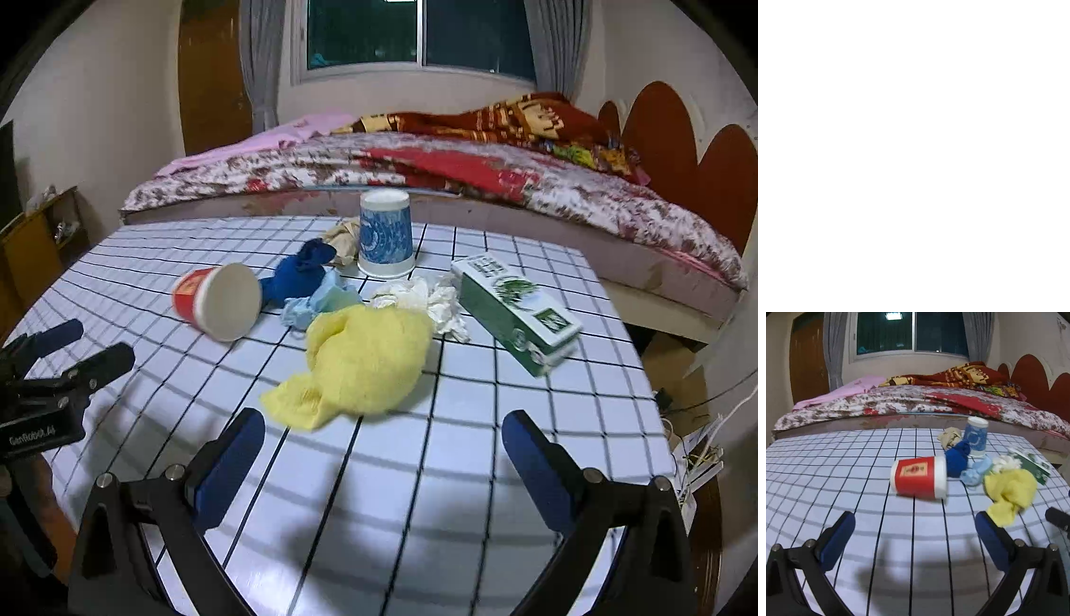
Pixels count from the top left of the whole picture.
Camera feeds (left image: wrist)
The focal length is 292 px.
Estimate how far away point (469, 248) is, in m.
0.368
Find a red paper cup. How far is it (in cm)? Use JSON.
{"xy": [216, 303], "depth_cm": 21.2}
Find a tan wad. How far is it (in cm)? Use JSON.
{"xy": [343, 239], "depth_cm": 32.1}
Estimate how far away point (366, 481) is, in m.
0.154
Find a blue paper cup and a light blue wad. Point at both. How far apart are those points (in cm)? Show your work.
Blue paper cup: at (385, 234), depth ≈ 28.7 cm
Light blue wad: at (317, 303), depth ≈ 23.6 cm
Gap across the image ≈ 9.4 cm
Depth gap = 28.7 - 23.6 = 5.1 cm
Distance = sqrt(gap across the image^2 + depth gap^2) = sqrt(9.4^2 + 5.1^2) = 10.7 cm
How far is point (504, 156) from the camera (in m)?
0.596
